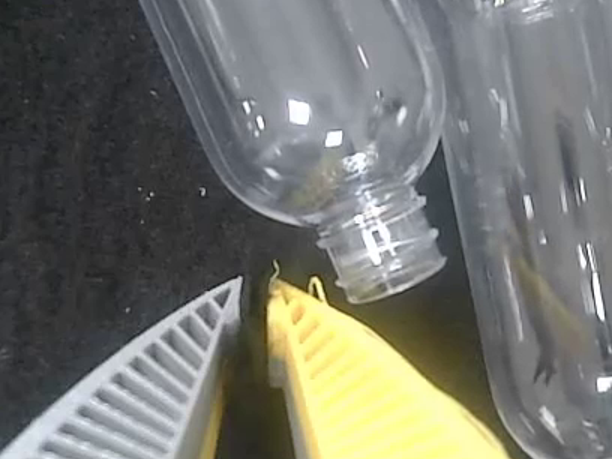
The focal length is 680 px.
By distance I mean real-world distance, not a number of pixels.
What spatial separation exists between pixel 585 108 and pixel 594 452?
0.057 m

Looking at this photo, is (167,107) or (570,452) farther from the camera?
(167,107)

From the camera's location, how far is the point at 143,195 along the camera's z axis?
13.6 centimetres

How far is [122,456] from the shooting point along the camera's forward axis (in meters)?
0.090

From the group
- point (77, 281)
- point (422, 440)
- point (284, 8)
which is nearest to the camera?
point (422, 440)

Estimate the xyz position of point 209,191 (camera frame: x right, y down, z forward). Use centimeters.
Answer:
(-1.9, -0.8, 13.7)

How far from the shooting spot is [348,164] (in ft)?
0.376

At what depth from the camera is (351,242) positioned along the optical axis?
0.384 feet

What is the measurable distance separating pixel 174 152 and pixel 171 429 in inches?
2.37

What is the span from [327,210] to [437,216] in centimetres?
3.2

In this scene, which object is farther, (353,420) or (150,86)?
(150,86)

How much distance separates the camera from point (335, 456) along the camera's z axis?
0.301 ft

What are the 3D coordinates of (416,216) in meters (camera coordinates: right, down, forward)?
(0.019, -0.002, 0.115)

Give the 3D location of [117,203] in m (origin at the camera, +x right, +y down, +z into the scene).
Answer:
(-0.037, -0.005, 0.135)

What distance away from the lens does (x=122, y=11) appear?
13.6 centimetres

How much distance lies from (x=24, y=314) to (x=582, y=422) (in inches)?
4.05

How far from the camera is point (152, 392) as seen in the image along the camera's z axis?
100mm

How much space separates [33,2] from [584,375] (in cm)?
12.4

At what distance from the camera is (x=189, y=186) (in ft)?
0.447

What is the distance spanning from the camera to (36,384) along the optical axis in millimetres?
133

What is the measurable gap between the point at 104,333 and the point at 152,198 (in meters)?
0.028

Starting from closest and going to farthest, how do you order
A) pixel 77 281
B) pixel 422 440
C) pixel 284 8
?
pixel 422 440 < pixel 284 8 < pixel 77 281

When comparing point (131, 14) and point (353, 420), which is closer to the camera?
point (353, 420)
